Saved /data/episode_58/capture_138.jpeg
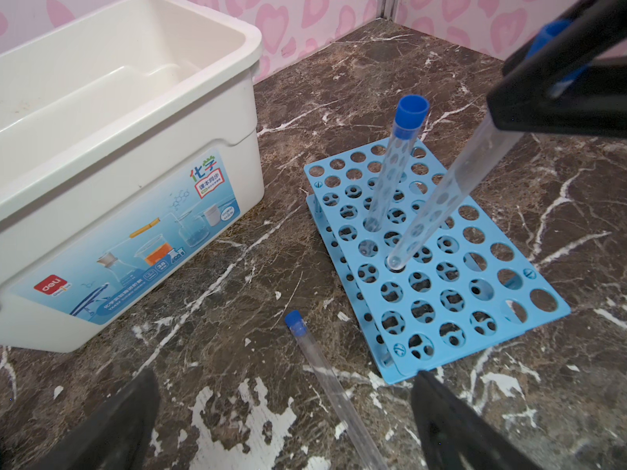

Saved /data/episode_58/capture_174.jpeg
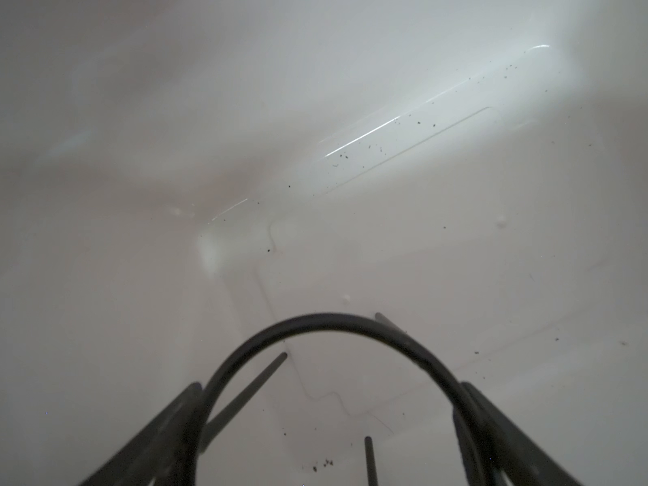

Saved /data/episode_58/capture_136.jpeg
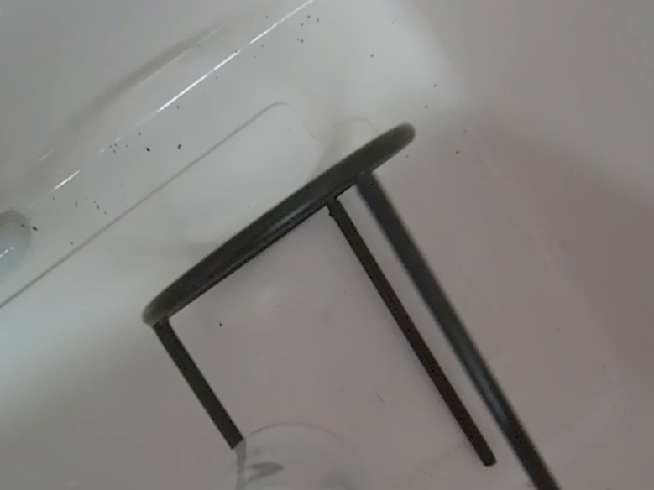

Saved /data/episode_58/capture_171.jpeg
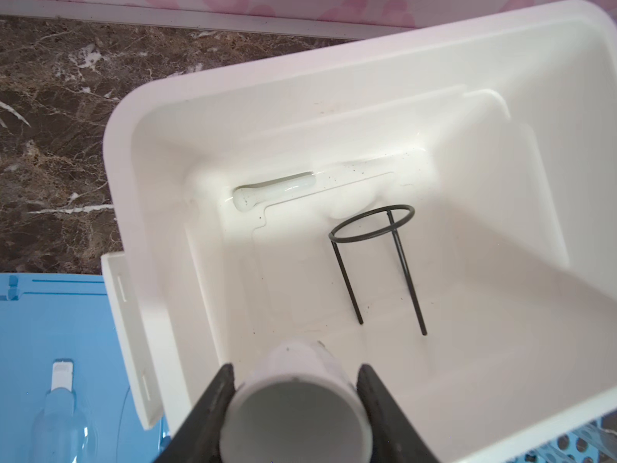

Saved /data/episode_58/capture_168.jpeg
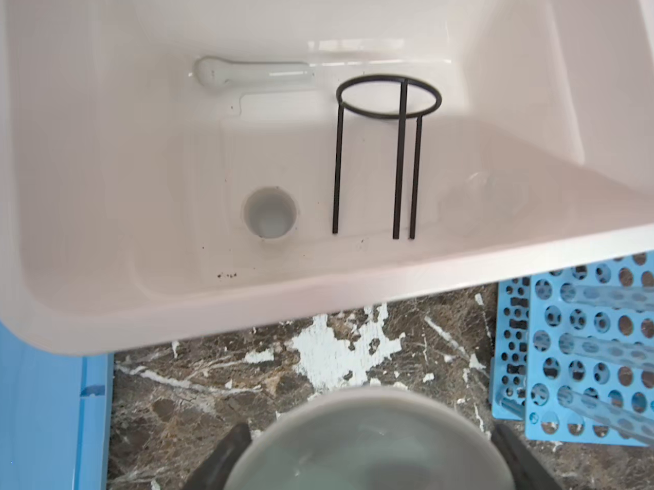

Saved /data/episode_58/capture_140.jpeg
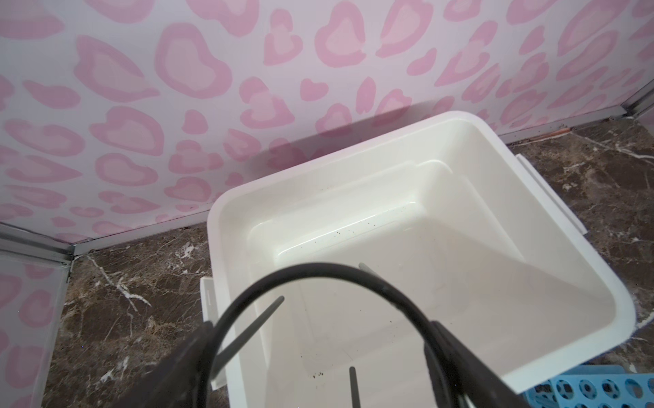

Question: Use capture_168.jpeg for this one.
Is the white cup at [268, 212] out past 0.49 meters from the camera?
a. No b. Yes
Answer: a

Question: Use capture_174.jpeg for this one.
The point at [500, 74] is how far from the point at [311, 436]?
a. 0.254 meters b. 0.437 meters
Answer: a

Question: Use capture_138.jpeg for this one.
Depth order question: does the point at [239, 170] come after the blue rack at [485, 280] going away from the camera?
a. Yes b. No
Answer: a

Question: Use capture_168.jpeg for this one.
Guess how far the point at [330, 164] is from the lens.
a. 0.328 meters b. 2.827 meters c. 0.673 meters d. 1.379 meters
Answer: a

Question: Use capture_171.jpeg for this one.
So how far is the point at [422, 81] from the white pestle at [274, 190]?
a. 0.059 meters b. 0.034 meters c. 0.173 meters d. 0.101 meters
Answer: c

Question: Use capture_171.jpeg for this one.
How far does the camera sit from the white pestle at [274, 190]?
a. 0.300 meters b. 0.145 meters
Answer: a

